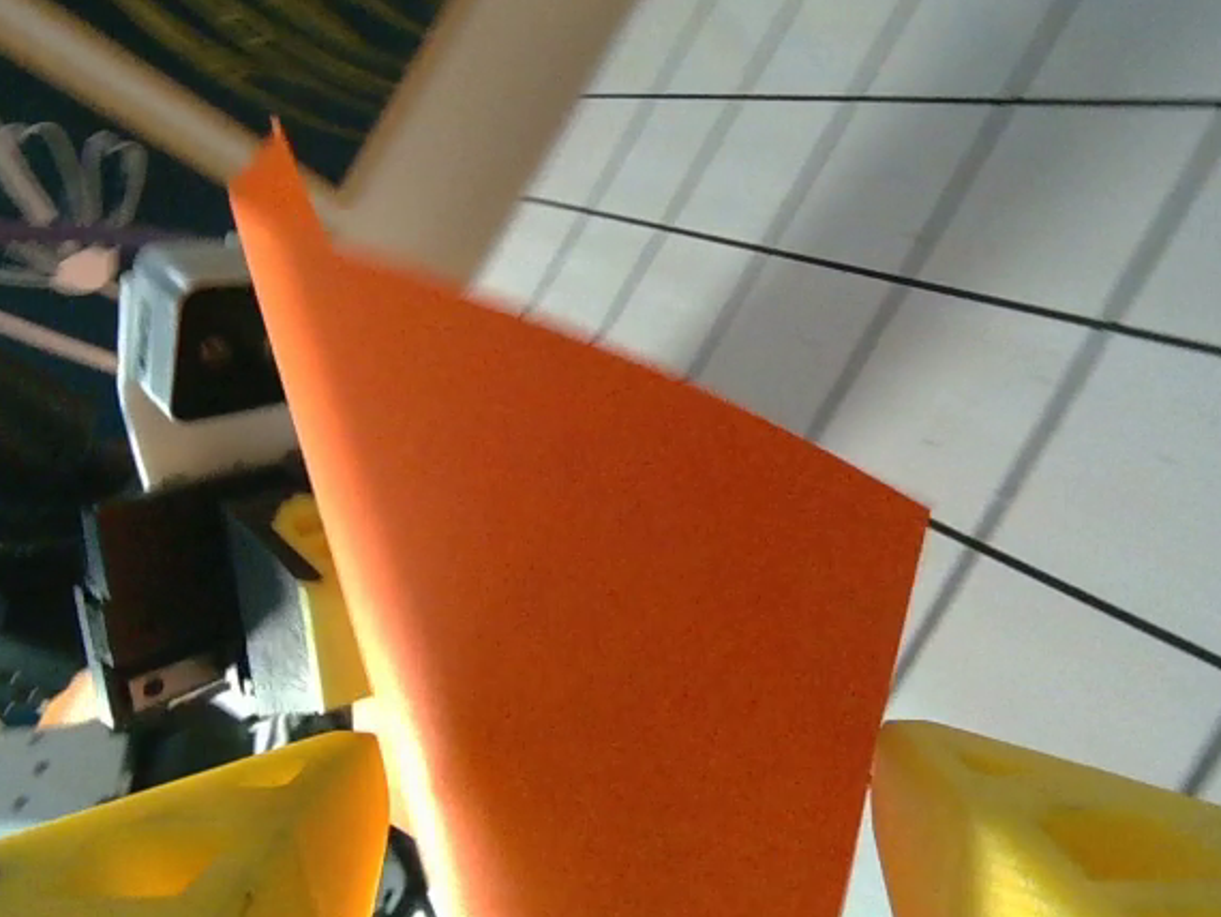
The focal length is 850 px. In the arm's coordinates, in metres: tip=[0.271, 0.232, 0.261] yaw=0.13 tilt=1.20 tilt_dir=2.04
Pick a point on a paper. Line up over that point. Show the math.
Paper: at (607, 645)
Where the gripper would land: (624, 771)
Error right in the image ≈ 0.004 m
Error up in the image ≈ 0.012 m
Image right, in the arm's axes = (cos(yaw), sin(yaw)) = (cos(0.13), sin(0.13)) = (0.992, 0.130)
Image up, in the arm's axes = (-sin(yaw), cos(yaw)) = (-0.130, 0.992)
Move = error right · image right + error up · image up = 0.004 · (0.992, 0.130) + 0.012 · (-0.130, 0.992) = (0.002, 0.012) m
Target = tip + move = (0.271, 0.232) + (0.002, 0.012) = (0.273, 0.244) m
Distance to move = √(0.002² + 0.012²) = 0.012 m
Lined up before moving (within 0.02 m)? 0.012 < 0.02, so yes
